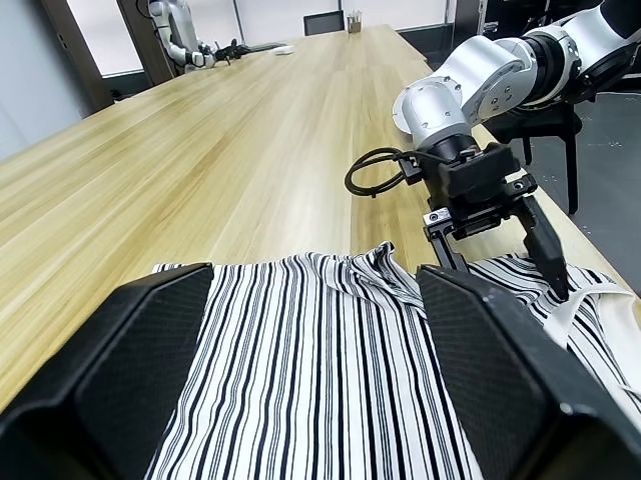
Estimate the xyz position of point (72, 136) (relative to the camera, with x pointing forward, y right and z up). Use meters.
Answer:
(0.832, -0.689, 0.334)

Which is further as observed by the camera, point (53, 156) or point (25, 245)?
point (53, 156)

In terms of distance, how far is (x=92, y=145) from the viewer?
2.401 ft

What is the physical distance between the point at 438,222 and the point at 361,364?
0.424 ft

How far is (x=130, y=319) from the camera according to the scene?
0.061m

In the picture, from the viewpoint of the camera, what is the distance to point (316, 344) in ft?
0.796

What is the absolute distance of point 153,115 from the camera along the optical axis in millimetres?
923

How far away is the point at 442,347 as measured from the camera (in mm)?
84

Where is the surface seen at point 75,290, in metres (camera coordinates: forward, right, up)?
(0.331, -0.270, -0.036)

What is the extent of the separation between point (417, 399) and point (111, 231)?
0.430 meters

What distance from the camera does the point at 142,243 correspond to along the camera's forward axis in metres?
0.386

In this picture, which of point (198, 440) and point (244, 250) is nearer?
point (198, 440)

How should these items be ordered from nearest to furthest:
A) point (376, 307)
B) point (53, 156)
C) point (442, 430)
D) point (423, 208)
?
point (442, 430) → point (376, 307) → point (423, 208) → point (53, 156)

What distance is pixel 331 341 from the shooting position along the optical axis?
0.243 meters

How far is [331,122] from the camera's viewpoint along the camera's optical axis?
0.666 metres

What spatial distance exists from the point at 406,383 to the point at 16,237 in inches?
21.79

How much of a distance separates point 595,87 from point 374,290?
0.967 ft

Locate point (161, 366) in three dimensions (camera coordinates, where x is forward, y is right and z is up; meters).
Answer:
(0.069, -0.037, -0.025)

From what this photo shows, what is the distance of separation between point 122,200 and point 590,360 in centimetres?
59.1

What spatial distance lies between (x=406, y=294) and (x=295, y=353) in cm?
10.9

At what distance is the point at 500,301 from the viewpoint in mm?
64

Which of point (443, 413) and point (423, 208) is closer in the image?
point (443, 413)

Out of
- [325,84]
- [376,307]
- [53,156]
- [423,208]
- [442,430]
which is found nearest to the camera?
[442,430]
